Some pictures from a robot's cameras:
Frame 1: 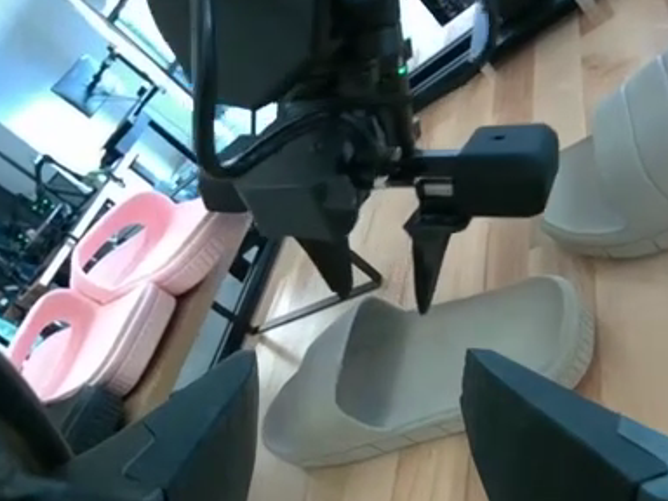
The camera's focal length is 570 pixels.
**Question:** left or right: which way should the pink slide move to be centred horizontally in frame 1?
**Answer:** right

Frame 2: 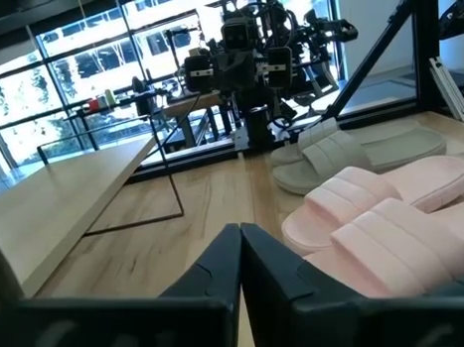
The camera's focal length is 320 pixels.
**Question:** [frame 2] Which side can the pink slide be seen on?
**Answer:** right

